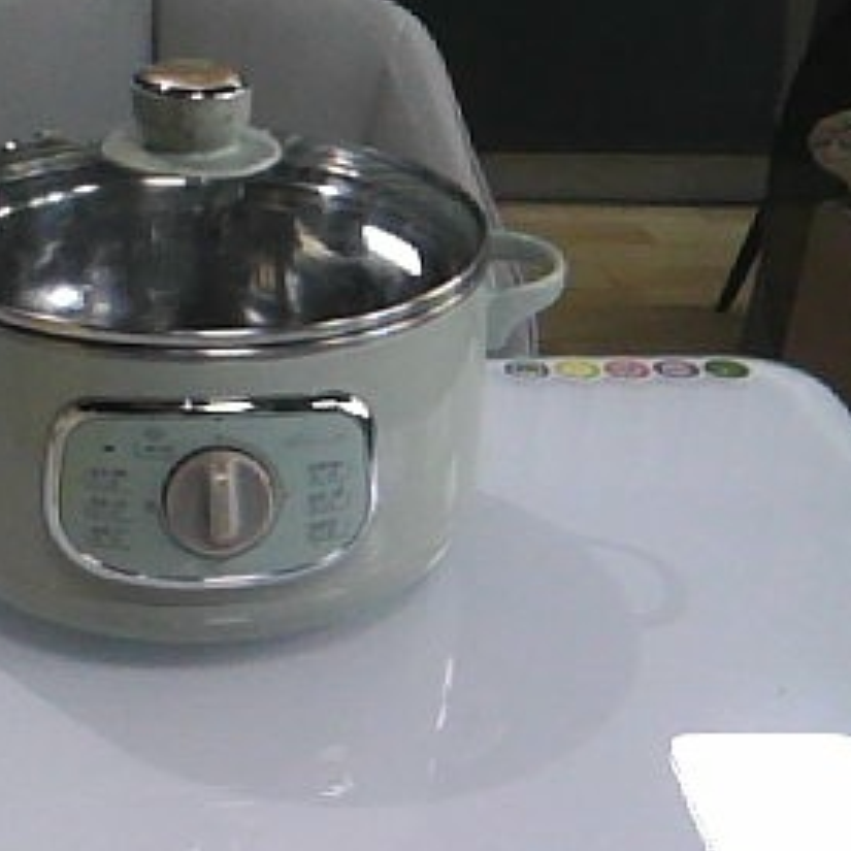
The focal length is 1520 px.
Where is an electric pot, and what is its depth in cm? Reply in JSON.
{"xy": [187, 341], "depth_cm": 51.7}
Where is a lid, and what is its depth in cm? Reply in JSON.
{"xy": [13, 252], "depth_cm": 57.7}
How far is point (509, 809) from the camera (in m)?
0.54
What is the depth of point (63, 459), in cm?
53.7
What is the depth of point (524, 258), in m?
0.65
